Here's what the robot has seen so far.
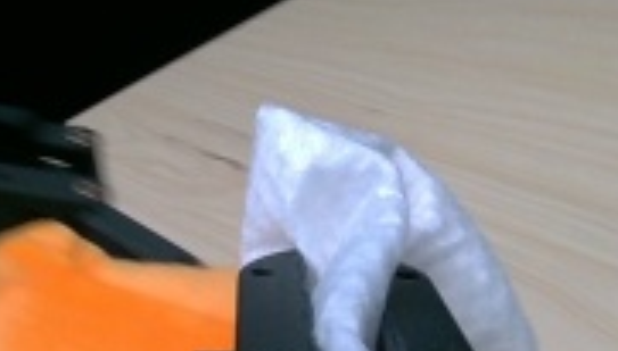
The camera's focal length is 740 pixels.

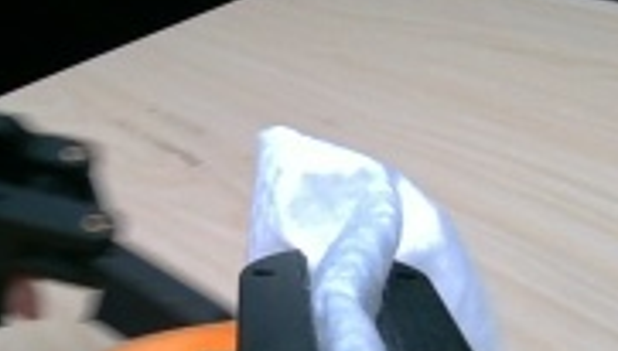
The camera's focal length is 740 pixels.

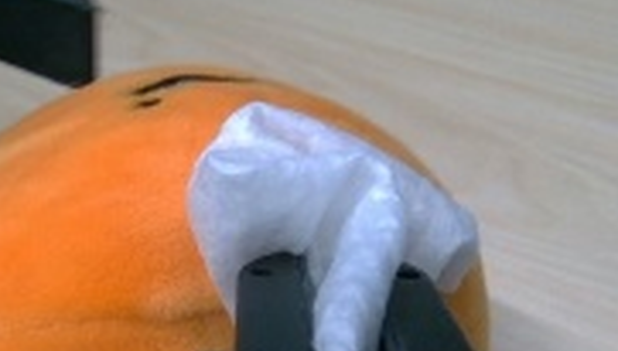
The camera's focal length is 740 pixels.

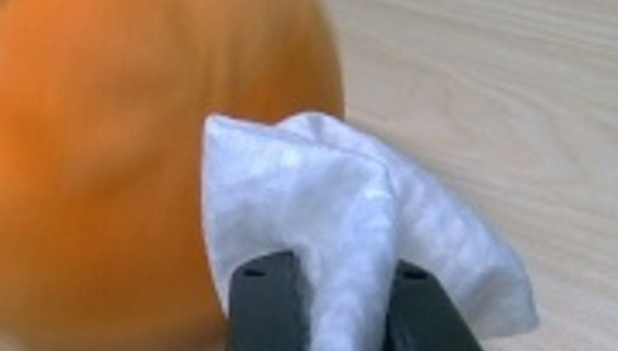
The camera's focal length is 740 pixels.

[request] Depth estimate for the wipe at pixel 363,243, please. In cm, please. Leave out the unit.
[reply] 9.8
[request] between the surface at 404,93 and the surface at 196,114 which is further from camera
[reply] surface at 404,93
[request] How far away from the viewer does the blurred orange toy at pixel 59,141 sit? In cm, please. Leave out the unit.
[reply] 13.5
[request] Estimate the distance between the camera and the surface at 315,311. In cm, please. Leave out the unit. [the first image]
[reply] 9.1
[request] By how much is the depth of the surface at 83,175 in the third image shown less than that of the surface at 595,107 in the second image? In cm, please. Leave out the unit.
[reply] 32.2
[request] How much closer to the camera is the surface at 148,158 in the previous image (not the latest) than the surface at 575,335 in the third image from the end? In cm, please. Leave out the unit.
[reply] 16.8
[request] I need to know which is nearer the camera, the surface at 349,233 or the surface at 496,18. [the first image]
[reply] surface at 349,233
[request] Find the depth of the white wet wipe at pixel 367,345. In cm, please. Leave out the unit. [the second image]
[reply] 8.5
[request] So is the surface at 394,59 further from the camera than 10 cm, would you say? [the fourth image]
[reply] yes
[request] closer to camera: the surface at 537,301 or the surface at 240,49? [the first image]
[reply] surface at 537,301
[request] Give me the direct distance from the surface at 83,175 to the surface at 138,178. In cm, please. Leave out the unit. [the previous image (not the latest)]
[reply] 1.0
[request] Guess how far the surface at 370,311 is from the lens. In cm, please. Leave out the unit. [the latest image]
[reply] 9.1
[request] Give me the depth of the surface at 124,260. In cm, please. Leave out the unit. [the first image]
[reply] 16.9
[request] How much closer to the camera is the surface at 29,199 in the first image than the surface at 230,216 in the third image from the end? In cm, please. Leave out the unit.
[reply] 20.2
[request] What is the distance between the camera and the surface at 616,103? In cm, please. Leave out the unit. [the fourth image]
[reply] 23.8
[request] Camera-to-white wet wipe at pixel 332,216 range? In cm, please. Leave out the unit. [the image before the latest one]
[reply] 10.4
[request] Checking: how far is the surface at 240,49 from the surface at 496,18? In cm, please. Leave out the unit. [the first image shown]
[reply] 19.4
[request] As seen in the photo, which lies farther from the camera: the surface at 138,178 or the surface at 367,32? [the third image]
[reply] surface at 367,32
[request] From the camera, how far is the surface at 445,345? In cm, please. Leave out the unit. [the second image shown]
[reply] 8.2
